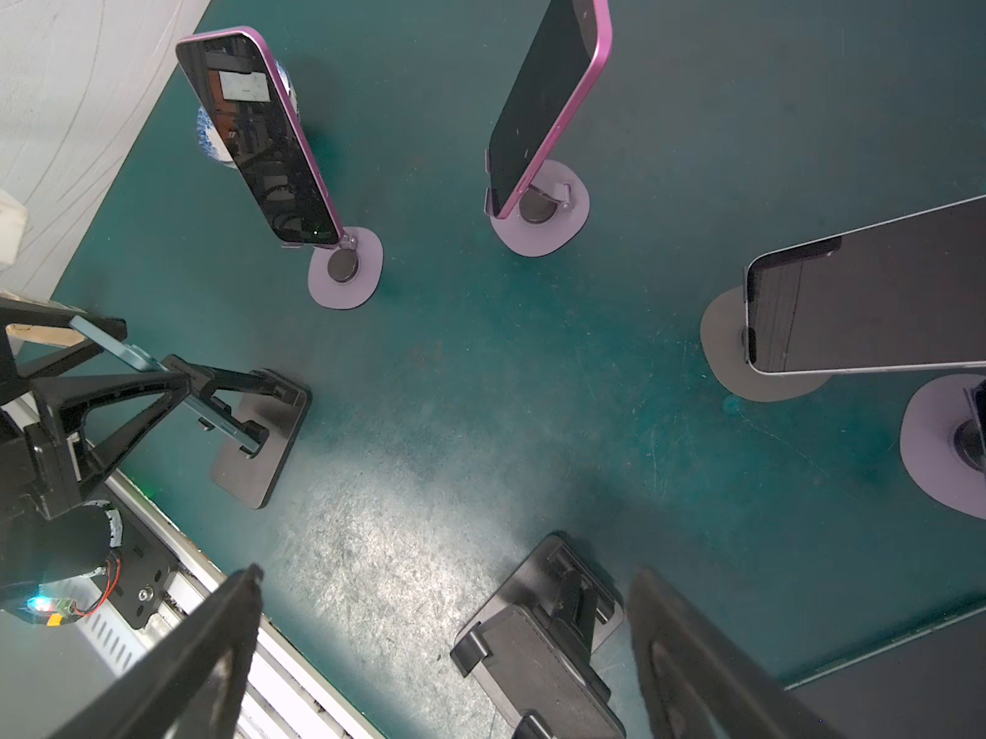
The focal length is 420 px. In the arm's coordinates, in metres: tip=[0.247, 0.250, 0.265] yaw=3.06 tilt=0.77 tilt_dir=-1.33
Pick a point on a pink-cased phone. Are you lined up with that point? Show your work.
Pink-cased phone: at (602, 53)
Spot straight below the gripper: (533, 513)
Gap right in the image ≈ 0.057 m
Gap up in the image ≈ 0.214 m
Image right, in the arm's axes = (cos(yaw), sin(yaw)) = (cos(3.06), sin(3.06)) = (-0.997, 0.082)
Image up, in the arm's axes = (-sin(yaw), cos(yaw)) = (-0.082, -0.997)
Move = gap right · image right + gap up · image up = 0.057 · (-0.997, 0.082) + 0.214 · (-0.082, -0.997) = (-0.074, -0.209) m
New position = tip + move = (0.247, 0.250) + (-0.074, -0.209) = (0.173, 0.041) m
Length of the move = √((-0.074)² + (-0.209)²) = 0.222 m
Lined up (within 0.02 m)? 0.222 ≥ 0.02, so no
